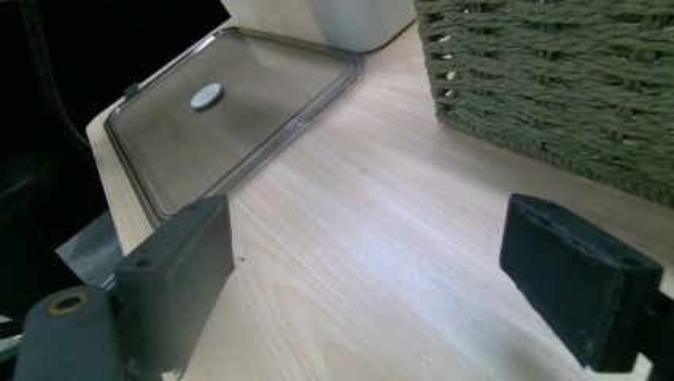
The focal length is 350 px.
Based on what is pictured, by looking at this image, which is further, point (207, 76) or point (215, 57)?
point (215, 57)

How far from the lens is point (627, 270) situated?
61mm

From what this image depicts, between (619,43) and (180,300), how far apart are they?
0.143 m

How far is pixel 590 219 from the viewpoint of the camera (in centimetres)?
13.8

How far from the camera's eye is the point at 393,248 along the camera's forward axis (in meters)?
0.165

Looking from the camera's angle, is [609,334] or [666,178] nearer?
[609,334]

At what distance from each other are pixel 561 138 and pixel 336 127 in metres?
0.137

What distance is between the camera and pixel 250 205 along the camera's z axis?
22.4cm

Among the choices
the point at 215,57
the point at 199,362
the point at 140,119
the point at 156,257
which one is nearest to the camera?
the point at 156,257

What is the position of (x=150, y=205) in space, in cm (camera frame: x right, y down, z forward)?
(-14.0, 1.2, 25.8)

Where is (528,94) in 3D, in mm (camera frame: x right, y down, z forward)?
(80, -40, 143)

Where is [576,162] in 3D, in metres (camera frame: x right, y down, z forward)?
(0.103, -0.011, 0.147)

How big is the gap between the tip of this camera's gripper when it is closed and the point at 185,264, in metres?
0.058

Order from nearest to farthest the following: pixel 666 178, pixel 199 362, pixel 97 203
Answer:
pixel 666 178
pixel 199 362
pixel 97 203

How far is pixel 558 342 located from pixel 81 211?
152.0cm

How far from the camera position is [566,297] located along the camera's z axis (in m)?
0.075

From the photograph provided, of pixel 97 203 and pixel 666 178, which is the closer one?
pixel 666 178

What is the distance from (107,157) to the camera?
35.4cm

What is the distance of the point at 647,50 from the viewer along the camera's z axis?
10.3cm

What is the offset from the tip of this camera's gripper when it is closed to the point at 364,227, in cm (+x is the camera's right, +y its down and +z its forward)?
(0.6, 1.3, 6.6)

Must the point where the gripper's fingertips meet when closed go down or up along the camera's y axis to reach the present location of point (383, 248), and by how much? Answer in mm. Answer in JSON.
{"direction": "down", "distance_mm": 22}

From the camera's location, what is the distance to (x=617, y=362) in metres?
0.068

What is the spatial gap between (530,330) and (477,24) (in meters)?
0.120

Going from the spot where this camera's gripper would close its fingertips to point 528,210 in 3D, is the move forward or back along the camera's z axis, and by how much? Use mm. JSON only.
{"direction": "back", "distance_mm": 25}

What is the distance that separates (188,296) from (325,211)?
12.7 cm

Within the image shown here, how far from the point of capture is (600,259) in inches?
2.59

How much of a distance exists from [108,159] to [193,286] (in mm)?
343
